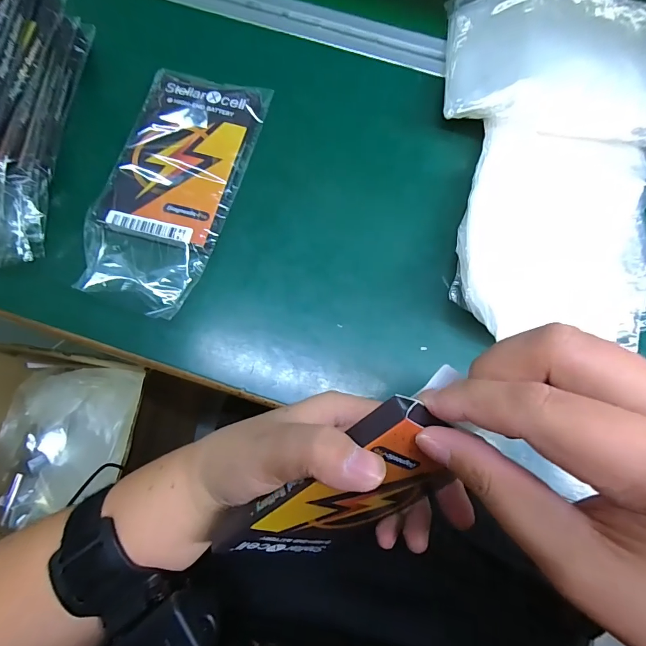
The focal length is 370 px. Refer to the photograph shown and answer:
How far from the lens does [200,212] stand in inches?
10.31

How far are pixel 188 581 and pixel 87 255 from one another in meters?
0.215

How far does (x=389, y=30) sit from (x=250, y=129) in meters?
0.166

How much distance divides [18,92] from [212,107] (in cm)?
12.3

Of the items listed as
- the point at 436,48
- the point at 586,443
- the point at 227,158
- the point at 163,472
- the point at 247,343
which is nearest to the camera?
the point at 586,443

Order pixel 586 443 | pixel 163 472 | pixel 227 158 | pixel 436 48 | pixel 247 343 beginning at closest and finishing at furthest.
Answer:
pixel 586 443
pixel 163 472
pixel 247 343
pixel 227 158
pixel 436 48

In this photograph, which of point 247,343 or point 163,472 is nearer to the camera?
point 163,472

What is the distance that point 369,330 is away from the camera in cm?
25.7

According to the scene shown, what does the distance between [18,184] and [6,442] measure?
2.548 ft

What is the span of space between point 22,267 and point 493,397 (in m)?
0.301

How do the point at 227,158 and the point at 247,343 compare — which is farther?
the point at 227,158

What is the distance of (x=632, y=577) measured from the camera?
0.327ft

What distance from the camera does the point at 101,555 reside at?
19.1cm

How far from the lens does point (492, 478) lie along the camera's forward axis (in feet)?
0.419

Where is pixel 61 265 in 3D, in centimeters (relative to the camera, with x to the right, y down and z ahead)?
(-19.9, -4.3, 28.3)

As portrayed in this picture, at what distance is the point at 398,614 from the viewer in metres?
0.222

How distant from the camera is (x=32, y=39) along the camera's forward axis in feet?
0.821

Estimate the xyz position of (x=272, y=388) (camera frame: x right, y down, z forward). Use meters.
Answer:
(-0.033, 0.043, 0.245)

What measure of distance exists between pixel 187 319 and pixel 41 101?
0.196 m

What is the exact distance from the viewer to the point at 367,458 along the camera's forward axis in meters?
0.148

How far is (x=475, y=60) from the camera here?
0.918 ft

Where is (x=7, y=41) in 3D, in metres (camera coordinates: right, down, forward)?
(-0.195, -0.174, 0.230)

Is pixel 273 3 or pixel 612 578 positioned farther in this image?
pixel 273 3
